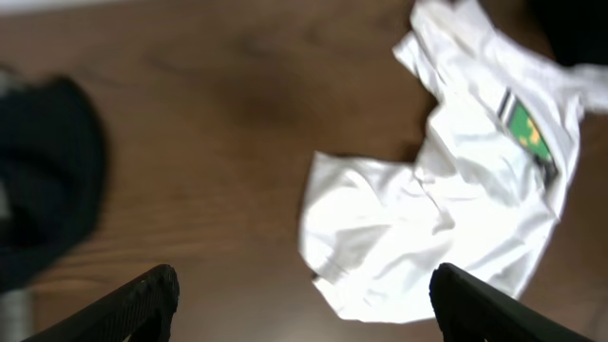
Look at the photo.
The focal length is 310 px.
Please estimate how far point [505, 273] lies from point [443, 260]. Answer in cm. 8.3
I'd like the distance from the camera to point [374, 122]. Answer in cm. 39.6
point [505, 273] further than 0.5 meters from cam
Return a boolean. False
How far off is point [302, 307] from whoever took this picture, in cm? 33.6
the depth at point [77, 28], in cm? 38.2
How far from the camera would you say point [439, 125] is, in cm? 37.8
